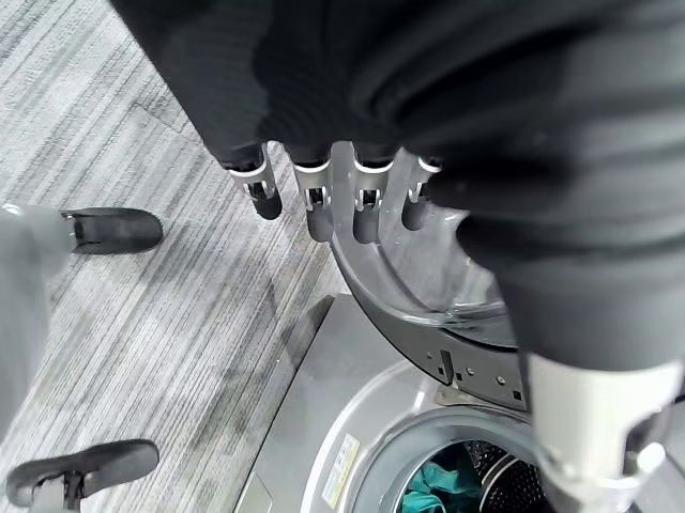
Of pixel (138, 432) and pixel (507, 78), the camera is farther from pixel (138, 432).
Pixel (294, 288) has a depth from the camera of 62.9 cm.
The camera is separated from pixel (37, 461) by 46.6 cm.
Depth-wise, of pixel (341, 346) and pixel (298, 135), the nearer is pixel (298, 135).
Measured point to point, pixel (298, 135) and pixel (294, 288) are 55.3 cm apart.
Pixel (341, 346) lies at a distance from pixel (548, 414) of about 47.8 cm.
